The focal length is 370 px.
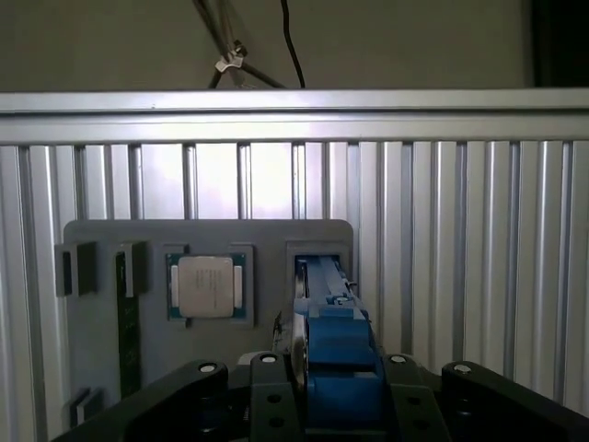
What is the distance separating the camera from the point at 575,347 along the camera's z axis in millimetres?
280

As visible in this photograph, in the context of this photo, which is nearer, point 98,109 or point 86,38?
point 98,109

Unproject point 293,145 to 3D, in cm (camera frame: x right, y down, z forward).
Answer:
(-0.1, -6.0, 27.2)

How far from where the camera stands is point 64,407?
0.25 meters

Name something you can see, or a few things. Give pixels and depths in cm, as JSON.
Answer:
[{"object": "green memory stick", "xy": [127, 321], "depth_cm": 25.6}]

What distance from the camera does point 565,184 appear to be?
280 millimetres

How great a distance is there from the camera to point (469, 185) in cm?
27.6

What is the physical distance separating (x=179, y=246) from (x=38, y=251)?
109 millimetres

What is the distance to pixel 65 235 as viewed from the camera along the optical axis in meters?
0.26

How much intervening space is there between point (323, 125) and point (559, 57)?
1.20 m

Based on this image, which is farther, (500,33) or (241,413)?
(500,33)

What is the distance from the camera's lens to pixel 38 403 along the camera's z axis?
26.8 cm

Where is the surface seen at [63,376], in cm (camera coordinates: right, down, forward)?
(-17.1, 11.1, 26.7)

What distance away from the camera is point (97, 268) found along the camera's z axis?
25.6cm

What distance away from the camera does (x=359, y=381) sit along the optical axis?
104 mm

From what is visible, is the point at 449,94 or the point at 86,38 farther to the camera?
the point at 86,38

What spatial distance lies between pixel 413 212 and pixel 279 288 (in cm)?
11.6

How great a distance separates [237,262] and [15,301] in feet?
0.56
